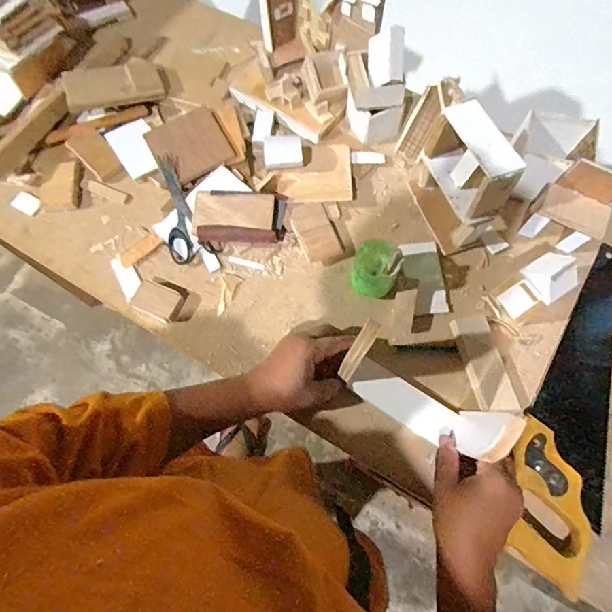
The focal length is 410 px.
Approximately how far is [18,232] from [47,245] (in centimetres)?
5.2

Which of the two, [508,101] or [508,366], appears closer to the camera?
[508,366]

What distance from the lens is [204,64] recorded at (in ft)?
2.128

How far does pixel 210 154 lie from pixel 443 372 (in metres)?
0.425

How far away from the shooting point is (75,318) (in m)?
1.292

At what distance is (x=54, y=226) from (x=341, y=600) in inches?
21.75

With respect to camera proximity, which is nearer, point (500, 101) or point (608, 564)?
point (608, 564)

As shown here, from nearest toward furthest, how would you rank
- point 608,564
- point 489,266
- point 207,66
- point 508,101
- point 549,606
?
point 608,564 < point 489,266 < point 207,66 < point 508,101 < point 549,606

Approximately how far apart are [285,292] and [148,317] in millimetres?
175

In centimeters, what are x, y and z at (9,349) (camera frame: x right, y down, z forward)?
(-92.1, 13.5, 131.0)

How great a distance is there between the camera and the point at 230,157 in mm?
570

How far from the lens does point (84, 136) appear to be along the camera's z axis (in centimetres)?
58.0

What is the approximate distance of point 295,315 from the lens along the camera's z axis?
0.529 meters

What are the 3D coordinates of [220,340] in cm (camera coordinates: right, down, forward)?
(-10.6, 4.2, 51.9)

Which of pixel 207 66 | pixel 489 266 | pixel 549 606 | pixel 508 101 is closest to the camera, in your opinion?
pixel 489 266

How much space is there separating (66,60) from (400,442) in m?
0.717

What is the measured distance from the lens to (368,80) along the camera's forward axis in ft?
1.748

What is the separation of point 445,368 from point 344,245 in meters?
0.205

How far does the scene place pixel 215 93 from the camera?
60.9 cm

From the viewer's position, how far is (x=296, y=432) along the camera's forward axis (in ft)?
3.855

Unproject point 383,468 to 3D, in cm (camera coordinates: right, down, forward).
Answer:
(8.9, 18.5, 48.0)

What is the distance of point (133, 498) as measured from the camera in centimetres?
27.6
